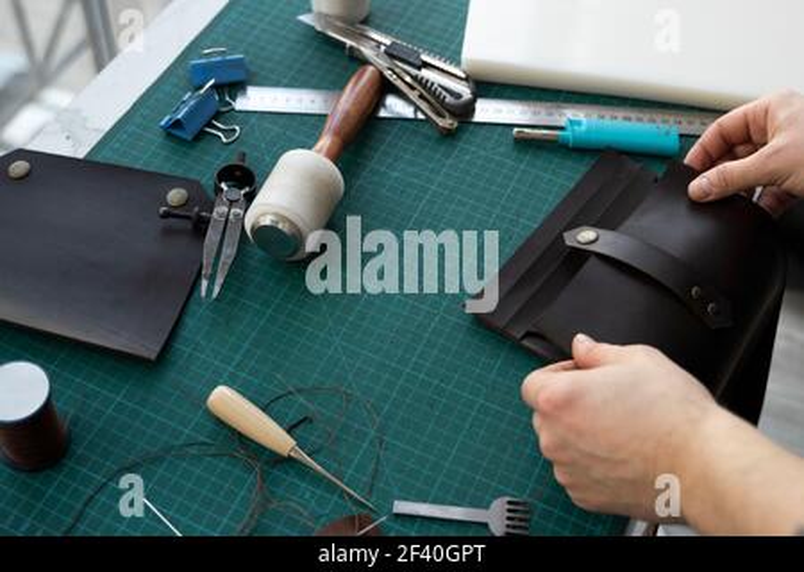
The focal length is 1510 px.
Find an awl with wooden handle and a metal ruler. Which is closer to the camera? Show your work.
Awl with wooden handle: at (267, 433), depth ≈ 82.5 cm
Metal ruler: at (481, 117), depth ≈ 97.9 cm
Compare the depths: 82.5 < 97.9
Closer: awl with wooden handle
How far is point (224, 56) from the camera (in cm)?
99.3
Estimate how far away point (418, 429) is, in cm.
84.5
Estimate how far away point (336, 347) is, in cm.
87.4
